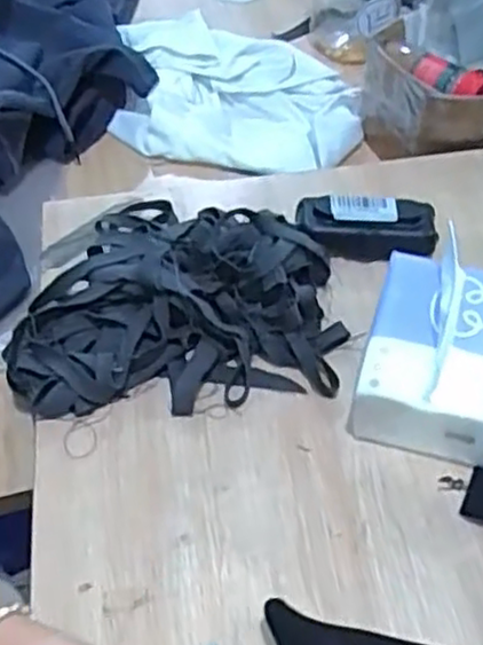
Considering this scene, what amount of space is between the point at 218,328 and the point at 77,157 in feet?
1.00

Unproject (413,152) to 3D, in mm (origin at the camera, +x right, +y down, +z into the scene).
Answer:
(154, -151, 691)

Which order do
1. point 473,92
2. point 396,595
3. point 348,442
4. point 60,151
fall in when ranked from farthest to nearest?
point 60,151 > point 473,92 > point 348,442 > point 396,595

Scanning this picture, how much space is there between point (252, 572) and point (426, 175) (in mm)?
369

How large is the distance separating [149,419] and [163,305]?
3.00 inches

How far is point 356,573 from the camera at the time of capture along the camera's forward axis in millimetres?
459

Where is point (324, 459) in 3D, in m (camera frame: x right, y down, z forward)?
(0.053, 0.086, 0.501)

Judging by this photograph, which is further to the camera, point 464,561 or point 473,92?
point 473,92

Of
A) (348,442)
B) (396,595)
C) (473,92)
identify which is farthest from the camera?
(473,92)

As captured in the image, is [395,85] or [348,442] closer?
[348,442]

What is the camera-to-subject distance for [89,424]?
1.728ft

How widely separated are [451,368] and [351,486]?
0.10 metres

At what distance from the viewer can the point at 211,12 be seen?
936 mm

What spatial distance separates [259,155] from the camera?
744 millimetres

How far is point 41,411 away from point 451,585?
10.87 inches

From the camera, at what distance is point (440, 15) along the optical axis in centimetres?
72.1

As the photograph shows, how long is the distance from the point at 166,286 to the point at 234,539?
0.17 m

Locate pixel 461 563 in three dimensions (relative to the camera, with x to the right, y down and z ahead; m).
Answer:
(0.129, 0.140, 0.463)

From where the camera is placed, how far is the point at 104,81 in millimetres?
739

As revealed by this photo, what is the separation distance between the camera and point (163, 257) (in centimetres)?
54.2

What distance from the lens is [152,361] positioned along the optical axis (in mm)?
538

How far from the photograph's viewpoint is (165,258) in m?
0.54

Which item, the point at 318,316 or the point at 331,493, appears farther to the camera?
the point at 318,316
